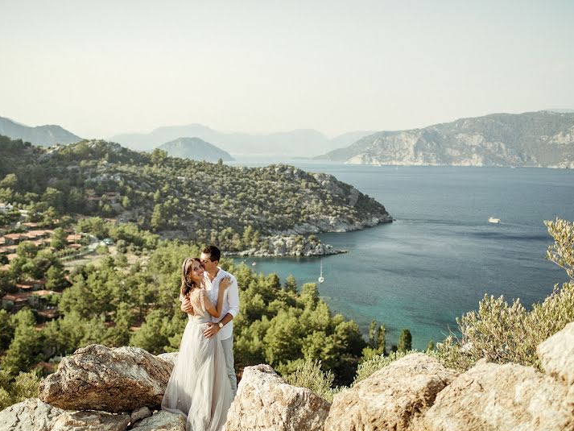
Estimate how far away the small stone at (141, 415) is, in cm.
663.3
